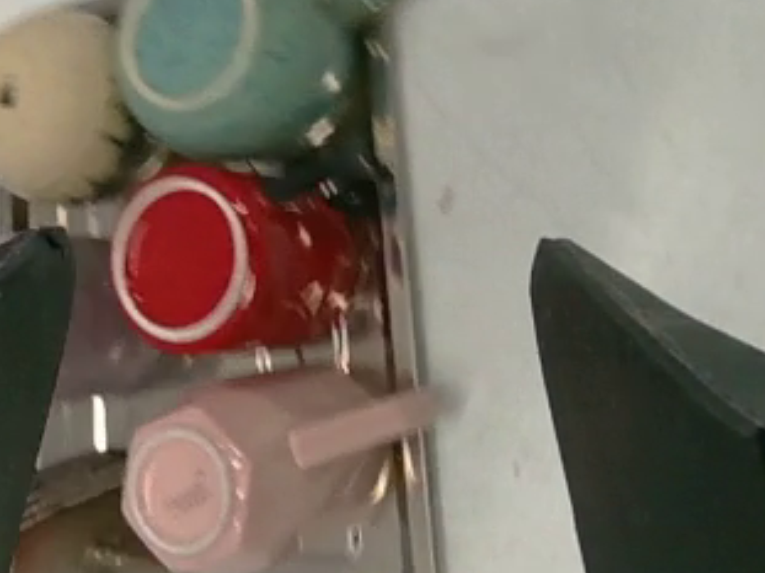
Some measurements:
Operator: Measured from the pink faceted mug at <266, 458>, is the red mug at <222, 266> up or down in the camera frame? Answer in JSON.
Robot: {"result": "up"}
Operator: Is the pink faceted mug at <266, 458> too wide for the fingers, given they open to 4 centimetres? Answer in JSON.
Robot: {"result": true}
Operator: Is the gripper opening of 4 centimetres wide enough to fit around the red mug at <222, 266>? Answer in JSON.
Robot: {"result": false}
